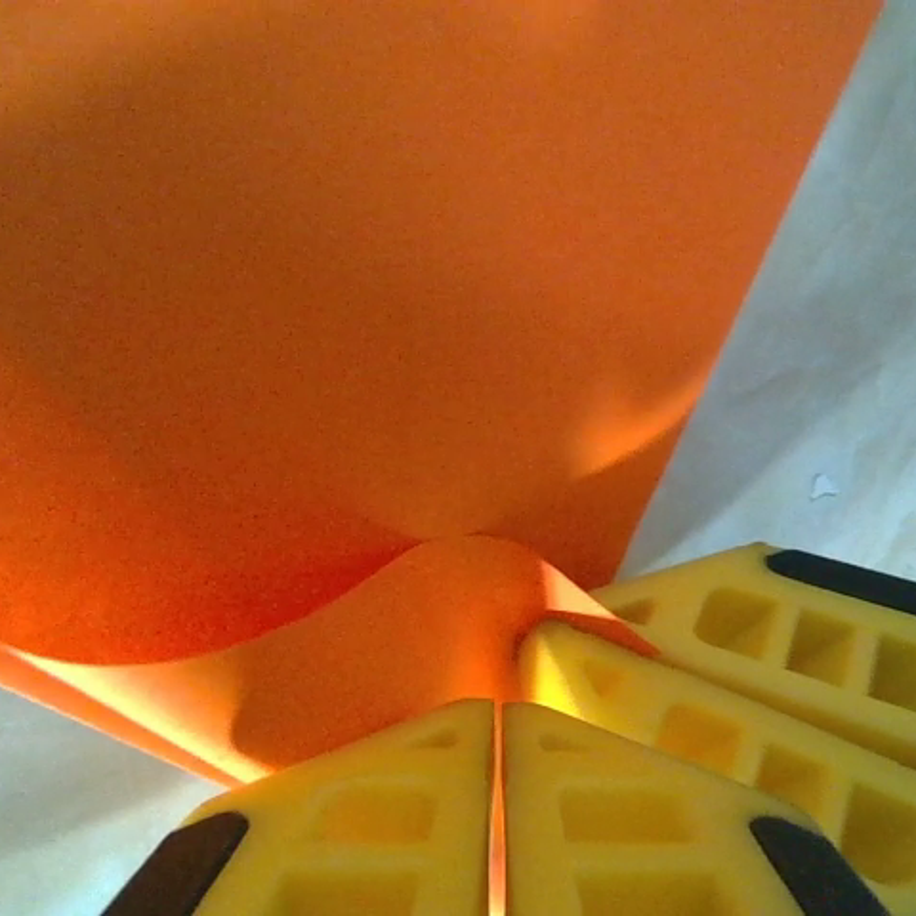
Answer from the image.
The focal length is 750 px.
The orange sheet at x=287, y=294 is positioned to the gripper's left.
